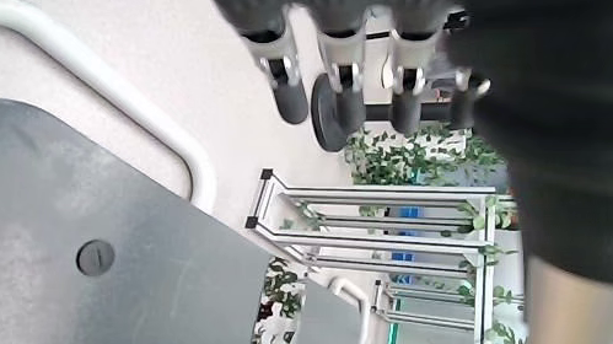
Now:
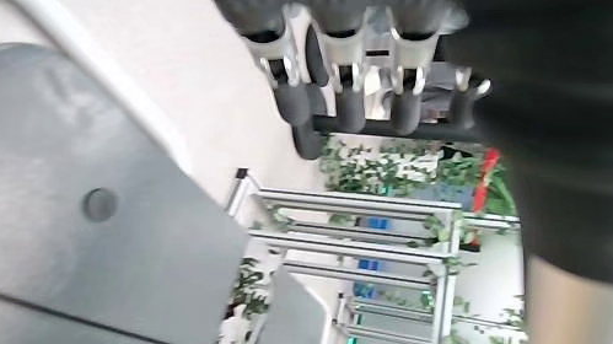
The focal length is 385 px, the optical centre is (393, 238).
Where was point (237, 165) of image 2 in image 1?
[261, 166]
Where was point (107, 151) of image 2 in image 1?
[97, 198]
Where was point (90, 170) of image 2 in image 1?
[79, 222]
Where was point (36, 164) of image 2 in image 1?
[15, 228]
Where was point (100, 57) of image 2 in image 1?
[110, 76]
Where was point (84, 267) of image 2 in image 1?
[87, 325]
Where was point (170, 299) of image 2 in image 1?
[189, 336]
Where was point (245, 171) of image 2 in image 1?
[269, 171]
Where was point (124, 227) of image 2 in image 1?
[128, 275]
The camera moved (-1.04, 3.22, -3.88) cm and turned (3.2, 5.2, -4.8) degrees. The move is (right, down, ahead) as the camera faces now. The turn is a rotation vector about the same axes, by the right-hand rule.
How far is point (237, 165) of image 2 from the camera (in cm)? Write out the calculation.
Same point in image 1: (261, 166)
Lens distortion: small
With the camera's turn undone = (261, 166) rotated by (-3.2, -5.2, 4.8) degrees = (228, 173)
Disparity in x = 228 − 237 = -9 px, too small to triangulate
Depth by eye ≈ 119.7 cm
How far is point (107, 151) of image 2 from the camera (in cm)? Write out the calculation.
Same point in image 1: (97, 198)
Lens distortion: small
With the camera's turn undone = (97, 198) rotated by (-3.2, -5.2, 4.8) degrees = (43, 189)
Disparity in x = 43 − 107 = -64 px
Pixels from centre = 43 − 393 = -350 px
Depth = (focal length × move right − pixels from centre × move ahead) ÷ disparity = (385 × (-1.04) − (-350) × (-3.88)) ÷ (-64) = (-400.4 − 1358) ÷ (-64) = -1758.4 ÷ (-64) = 27.5 cm
